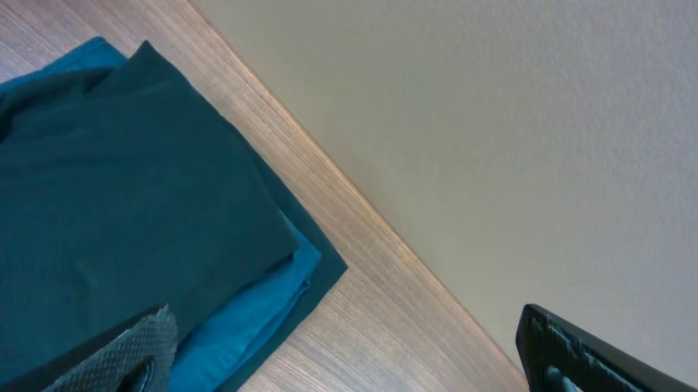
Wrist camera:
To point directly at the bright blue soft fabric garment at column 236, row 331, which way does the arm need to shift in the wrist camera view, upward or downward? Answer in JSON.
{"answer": "down"}
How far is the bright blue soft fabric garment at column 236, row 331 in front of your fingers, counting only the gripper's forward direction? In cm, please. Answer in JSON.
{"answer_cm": 12.7}
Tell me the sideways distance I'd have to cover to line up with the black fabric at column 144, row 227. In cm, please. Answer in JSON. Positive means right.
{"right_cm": -12.7}
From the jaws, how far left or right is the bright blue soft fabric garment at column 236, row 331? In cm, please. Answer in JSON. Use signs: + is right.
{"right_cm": -8.6}
